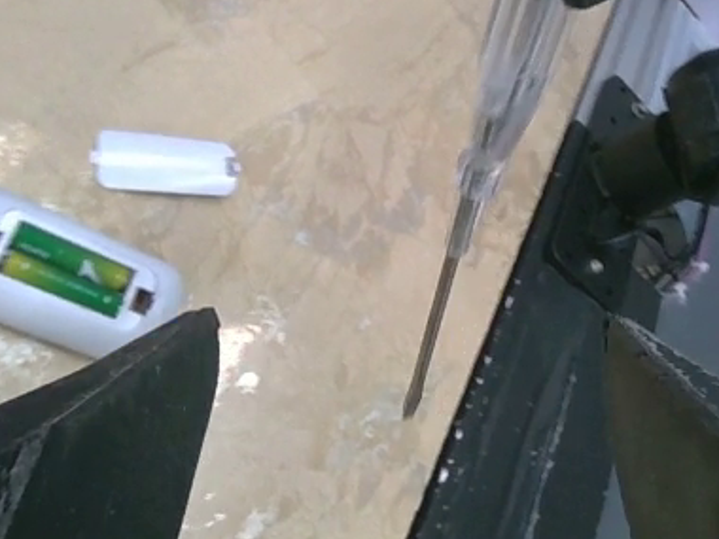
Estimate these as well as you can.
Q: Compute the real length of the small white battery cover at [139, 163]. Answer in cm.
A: 6.3 centimetres
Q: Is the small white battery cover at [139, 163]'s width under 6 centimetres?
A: Yes
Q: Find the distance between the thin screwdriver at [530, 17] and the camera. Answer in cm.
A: 11.0 centimetres
